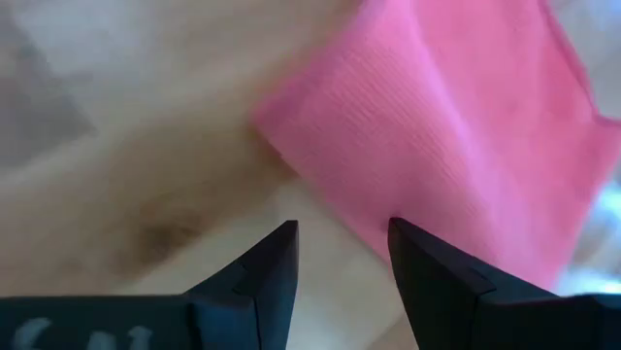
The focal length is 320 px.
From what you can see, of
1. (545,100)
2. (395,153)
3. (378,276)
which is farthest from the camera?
(545,100)

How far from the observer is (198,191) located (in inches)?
4.00

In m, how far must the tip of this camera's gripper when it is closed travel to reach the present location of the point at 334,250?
0.02

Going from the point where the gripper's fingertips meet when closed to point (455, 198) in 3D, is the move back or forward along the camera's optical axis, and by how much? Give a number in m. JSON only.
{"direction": "forward", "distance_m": 0.025}

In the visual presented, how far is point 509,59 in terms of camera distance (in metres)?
0.15

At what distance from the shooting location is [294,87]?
0.358 feet

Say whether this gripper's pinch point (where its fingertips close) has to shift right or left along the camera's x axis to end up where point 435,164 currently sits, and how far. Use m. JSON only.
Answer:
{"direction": "right", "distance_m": 0.039}

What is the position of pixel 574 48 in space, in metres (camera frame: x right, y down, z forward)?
(0.160, -0.080, 0.191)

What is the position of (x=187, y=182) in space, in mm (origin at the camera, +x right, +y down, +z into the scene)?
(-40, 1, 100)

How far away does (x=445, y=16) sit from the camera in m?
0.13

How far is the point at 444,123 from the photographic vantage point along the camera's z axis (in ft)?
0.42

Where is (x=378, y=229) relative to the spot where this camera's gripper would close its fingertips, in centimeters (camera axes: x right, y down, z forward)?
(1.8, 0.3, 2.4)

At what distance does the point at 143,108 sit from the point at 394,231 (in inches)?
3.33

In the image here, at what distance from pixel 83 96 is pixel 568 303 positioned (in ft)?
0.36

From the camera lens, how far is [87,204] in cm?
8.8

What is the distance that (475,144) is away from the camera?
14.6 cm

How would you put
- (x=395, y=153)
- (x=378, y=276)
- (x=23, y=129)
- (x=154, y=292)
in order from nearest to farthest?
(x=23, y=129), (x=154, y=292), (x=395, y=153), (x=378, y=276)

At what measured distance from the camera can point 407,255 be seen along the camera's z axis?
8.8 centimetres

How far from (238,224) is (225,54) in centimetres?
5.6

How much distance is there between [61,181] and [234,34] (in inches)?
2.58

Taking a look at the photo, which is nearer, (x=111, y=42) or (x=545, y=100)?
(x=111, y=42)

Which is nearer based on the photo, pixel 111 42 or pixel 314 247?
pixel 111 42

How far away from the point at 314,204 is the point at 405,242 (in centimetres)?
4.3

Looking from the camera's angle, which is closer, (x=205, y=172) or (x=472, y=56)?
(x=205, y=172)

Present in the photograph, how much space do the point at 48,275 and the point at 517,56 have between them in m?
0.20

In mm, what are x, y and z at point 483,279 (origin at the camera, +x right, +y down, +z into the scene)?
(34, 20, 63)

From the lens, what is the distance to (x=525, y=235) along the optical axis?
172 mm
